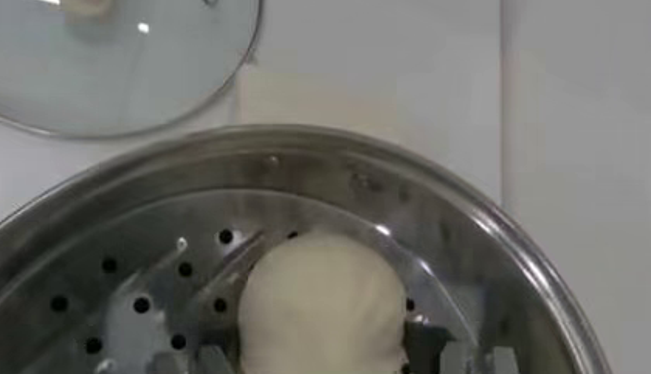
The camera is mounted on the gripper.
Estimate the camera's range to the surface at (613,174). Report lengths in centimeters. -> 43.9
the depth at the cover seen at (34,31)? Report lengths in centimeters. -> 36.7
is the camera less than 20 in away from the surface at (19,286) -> yes
